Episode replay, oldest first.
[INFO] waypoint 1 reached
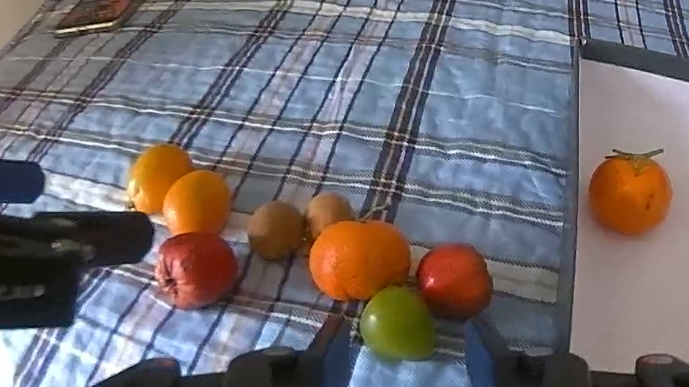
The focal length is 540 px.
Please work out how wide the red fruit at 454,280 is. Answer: About 29 mm, judging by the image.
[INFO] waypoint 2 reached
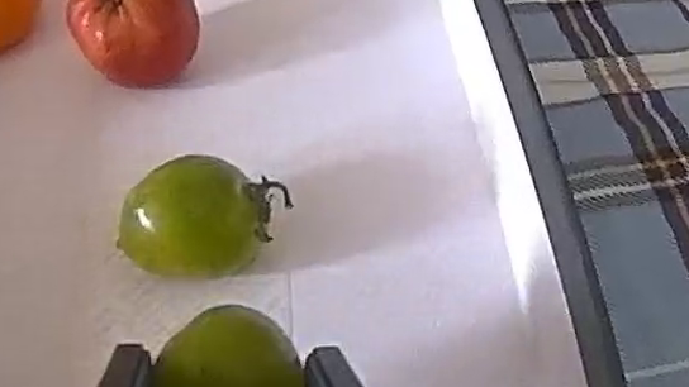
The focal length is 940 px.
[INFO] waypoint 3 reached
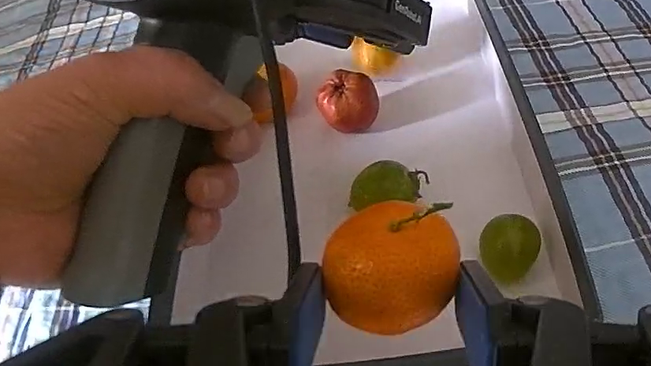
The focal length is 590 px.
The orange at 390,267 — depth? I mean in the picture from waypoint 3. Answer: 126 mm, roughly.
